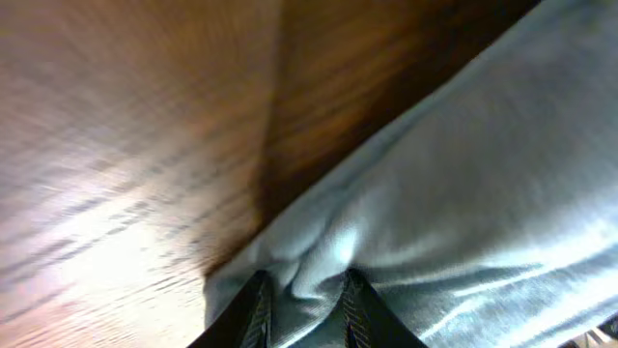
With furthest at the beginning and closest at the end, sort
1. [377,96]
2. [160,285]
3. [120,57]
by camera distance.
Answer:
[160,285]
[377,96]
[120,57]

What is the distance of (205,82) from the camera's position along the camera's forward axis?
0.207 feet

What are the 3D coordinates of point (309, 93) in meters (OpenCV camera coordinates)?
(0.000, -0.019, 0.071)

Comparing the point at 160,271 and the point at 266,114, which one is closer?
the point at 266,114

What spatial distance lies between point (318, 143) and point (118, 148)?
0.150 ft

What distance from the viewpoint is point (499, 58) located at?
0.08 meters

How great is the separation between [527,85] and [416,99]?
29 mm

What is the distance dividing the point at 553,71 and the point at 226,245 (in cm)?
10.2

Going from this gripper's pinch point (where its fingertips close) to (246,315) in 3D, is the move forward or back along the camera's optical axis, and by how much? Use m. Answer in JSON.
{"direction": "back", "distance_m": 0.029}

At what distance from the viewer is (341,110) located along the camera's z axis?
7.7cm

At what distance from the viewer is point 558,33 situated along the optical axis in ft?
0.25

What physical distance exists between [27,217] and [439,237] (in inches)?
4.10

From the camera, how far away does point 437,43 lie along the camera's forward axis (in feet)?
0.24

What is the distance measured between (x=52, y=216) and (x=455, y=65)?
0.10 m

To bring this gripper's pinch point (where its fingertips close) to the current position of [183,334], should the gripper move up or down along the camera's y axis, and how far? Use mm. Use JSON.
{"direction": "down", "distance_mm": 30}

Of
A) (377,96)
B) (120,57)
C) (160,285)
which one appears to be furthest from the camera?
(160,285)

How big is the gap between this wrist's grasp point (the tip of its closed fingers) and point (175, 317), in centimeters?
5.5

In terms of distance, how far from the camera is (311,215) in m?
0.09

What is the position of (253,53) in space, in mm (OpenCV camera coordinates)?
(-11, -24, 62)

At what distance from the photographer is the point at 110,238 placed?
3.17 inches

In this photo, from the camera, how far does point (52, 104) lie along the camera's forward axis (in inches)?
2.24

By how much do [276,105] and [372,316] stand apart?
1.96 inches

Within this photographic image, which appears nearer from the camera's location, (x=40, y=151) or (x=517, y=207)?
(x=40, y=151)

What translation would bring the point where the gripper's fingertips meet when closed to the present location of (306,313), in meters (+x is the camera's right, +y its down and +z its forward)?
(0.000, 0.010, 0.002)

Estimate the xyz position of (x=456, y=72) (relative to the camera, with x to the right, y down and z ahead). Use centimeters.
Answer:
(3.8, -2.6, 8.1)

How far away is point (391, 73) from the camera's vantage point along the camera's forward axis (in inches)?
2.95
